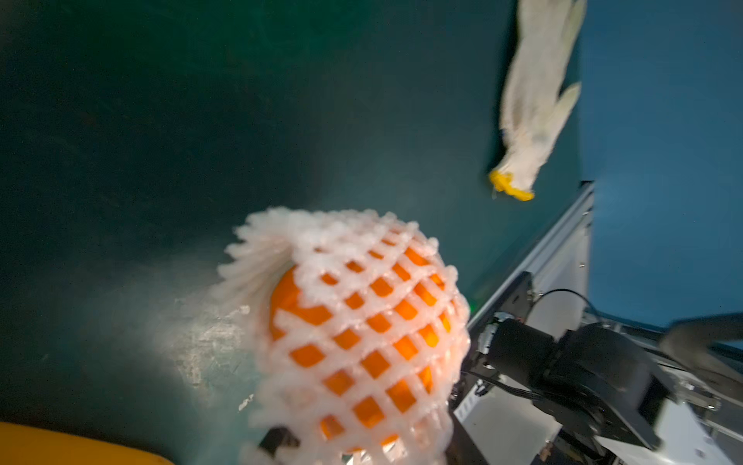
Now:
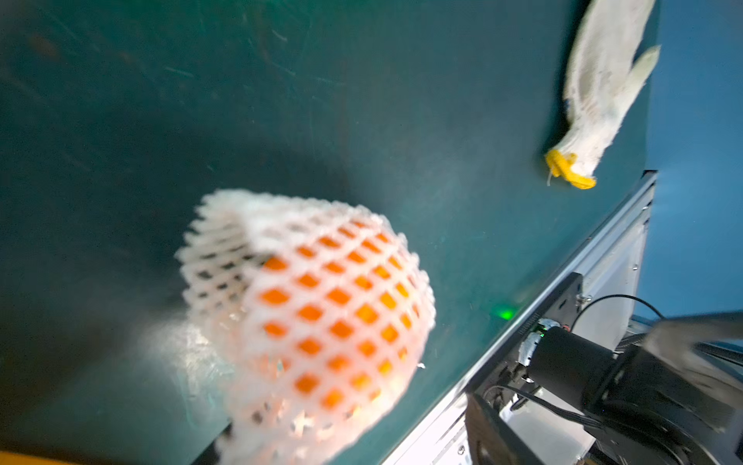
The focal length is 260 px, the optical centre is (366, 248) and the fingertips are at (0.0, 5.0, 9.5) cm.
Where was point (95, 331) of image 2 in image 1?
[120, 331]
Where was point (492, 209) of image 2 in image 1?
[446, 221]
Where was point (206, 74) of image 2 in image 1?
[207, 130]
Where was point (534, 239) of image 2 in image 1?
[486, 244]
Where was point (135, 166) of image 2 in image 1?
[153, 201]
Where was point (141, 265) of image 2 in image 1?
[156, 277]
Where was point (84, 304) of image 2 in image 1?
[112, 310]
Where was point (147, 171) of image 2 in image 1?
[162, 205]
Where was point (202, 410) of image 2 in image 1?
[203, 397]
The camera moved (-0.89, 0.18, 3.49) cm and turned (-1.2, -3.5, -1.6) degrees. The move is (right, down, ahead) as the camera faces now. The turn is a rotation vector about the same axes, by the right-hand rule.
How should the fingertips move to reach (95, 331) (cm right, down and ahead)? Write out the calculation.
Match in image 1: (120, 331)
Lens distortion: small
Corrected for the turn = (120, 331) rotated by (1.2, 3.5, 1.6) degrees = (148, 315)
Shift in x = 148 - 95 = 53 px
Pixels from centre = 148 - 366 = -218 px
Depth = (focal length · move right - pixels from centre · move ahead) / shift = (260 · (-0.89) - (-218) · 3.49) / 53 = (-231.4 - (-760.82)) / 53 = 529.42 / 53 = 10.0 cm
Right of the camera ≈ -10.5 cm
Down from the camera ≈ 2.9 cm
From the fingertips = (right, down, depth) - fingertips = (-10.5, 2.9, 10.0) - (0.0, 5.0, 9.5) = (-10.5, -2.1, 0.5) cm
Between the fingers? no
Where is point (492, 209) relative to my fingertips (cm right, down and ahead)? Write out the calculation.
Match in image 1: (446, 221)
Lens distortion: small
Corrected for the turn = (446, 221) rotated by (1.2, 3.5, 1.6) degrees = (465, 217)
Shift in x = 465 - 492 = -27 px
Pixels from centre = 465 - 366 = 99 px
Depth = (focal length · move right - pixels from centre · move ahead) / shift = (260 · (-0.89) - 99 · 3.49) / (-27) = (-231.4 - 345.51) / (-27) = -576.91 / (-27) = 21.4 cm
Right of the camera ≈ 10.3 cm
Down from the camera ≈ -3.0 cm
From the fingertips = (right, down, depth) - fingertips = (10.3, -3.0, 21.4) - (0.0, 5.0, 9.5) = (10.3, -8.0, 11.9) cm
Between the fingers? no
